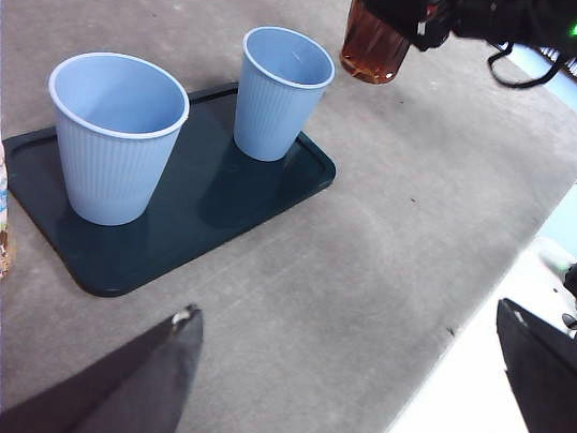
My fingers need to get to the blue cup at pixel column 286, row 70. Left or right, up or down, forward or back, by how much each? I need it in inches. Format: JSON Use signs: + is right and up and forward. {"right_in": -2, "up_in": 1, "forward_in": 15}
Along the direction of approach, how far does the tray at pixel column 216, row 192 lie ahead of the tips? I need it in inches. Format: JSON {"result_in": 12}
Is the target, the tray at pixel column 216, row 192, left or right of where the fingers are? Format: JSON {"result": "left"}
